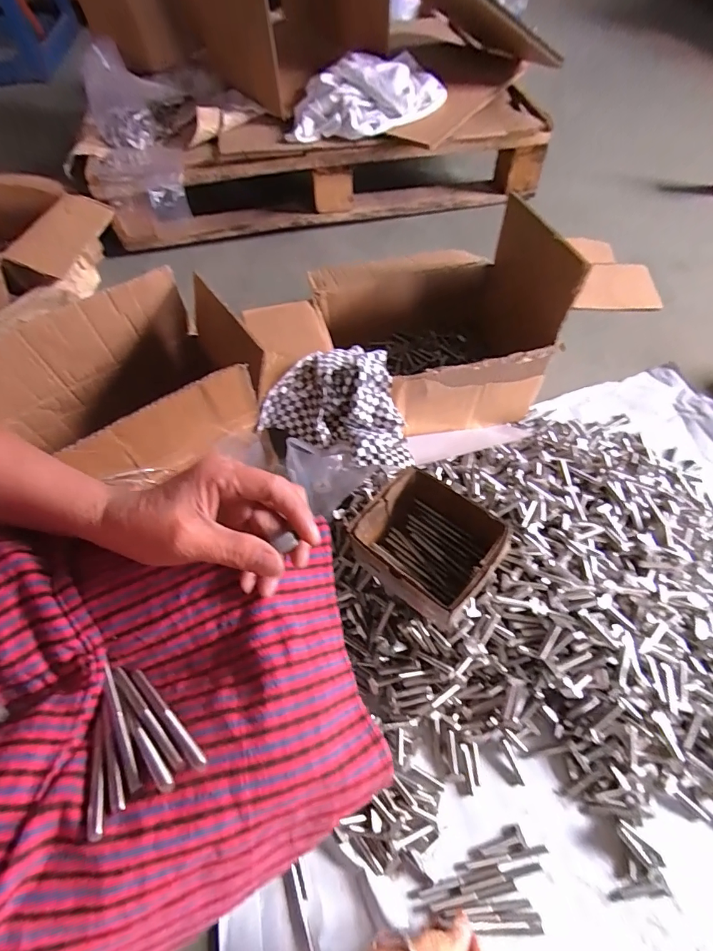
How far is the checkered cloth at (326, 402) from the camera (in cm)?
60.5
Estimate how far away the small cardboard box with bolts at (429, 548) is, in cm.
52.8
